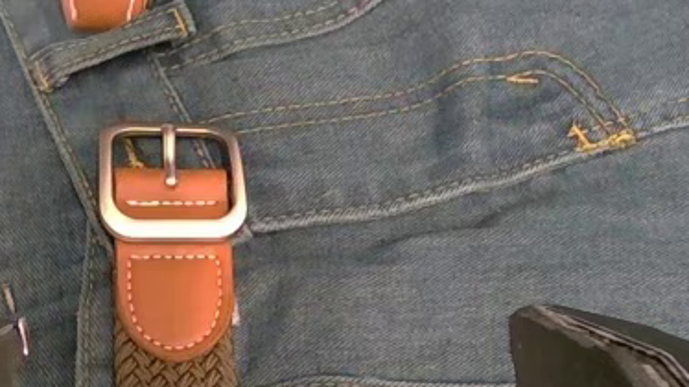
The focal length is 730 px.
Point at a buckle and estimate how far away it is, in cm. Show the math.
Position in the image: (124, 227)
Edges: (100, 182), (244, 182)
Span in pixels = 244 - 100 = 144 px
Physical span ~ 3.9 cm
Distance from the camera = focal length * physical span / span in pixels = 730 * 3.9 / 144 = 19.8 cm
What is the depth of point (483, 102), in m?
0.232
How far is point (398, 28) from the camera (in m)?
0.239
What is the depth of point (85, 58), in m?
0.224
